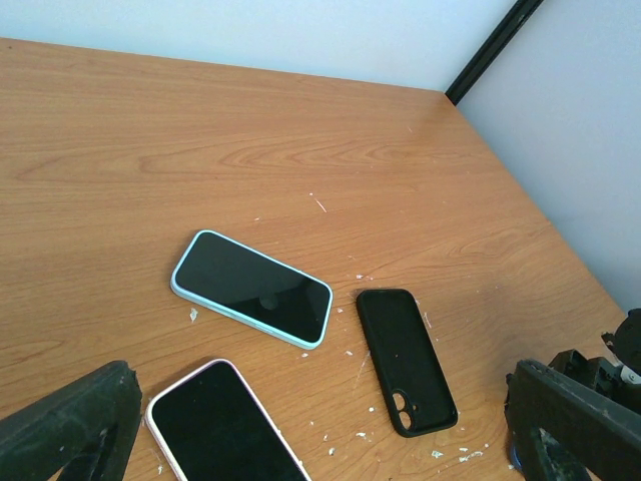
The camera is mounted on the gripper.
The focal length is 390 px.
Comparing how far the pink-edged phone at pixel column 225, row 425 and the point at column 194, row 26 are from the camera, the nearer is the pink-edged phone at pixel column 225, row 425.
When the point at column 615, row 345 and the point at column 631, row 232 are compared by camera distance, the farther is the point at column 631, row 232.
The pink-edged phone at pixel column 225, row 425 and the point at column 615, row 345 sit about 12 inches from each other.
Seen from the camera, the point at column 393, row 245 lies further off than the point at column 271, row 251 by about 3 inches.
The distance from the camera to the point at column 357, row 71 is 29 inches.
